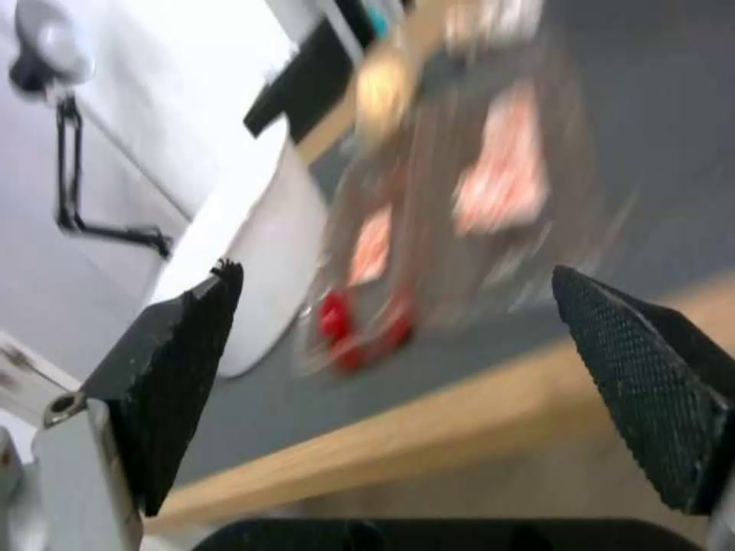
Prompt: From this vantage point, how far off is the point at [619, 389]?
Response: About 93 mm.

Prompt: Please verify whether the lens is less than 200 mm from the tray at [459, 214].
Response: No.

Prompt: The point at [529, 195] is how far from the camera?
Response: About 245 mm.

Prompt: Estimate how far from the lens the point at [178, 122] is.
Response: About 924 mm.

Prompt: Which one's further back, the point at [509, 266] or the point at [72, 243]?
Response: The point at [72, 243].

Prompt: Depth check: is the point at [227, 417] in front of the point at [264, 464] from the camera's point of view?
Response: No.

